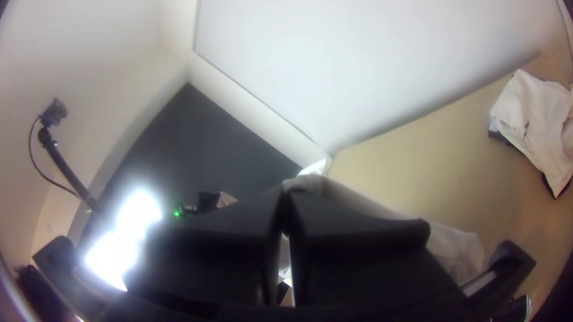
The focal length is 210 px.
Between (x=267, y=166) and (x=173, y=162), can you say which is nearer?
(x=173, y=162)

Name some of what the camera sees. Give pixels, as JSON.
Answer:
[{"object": "cloth", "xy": [316, 183]}]

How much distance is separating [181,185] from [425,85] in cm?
194.7

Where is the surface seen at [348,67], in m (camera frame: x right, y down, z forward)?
(0.295, -0.334, 0.920)

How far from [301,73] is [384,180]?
2.405 ft

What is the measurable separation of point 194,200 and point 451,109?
1931 millimetres

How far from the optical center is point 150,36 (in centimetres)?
128.7

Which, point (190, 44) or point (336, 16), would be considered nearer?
point (336, 16)

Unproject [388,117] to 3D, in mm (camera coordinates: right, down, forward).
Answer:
(556, -108, 1028)

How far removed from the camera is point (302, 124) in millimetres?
1538

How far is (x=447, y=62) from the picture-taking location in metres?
0.598

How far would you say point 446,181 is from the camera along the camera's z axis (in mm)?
427

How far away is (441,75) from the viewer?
657mm

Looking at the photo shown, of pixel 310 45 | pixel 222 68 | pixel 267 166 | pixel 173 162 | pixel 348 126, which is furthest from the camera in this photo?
pixel 267 166

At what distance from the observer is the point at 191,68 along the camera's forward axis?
1665 mm

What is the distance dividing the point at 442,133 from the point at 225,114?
1.884 metres

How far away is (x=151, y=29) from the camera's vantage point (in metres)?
1.226

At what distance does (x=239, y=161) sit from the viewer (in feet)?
6.439
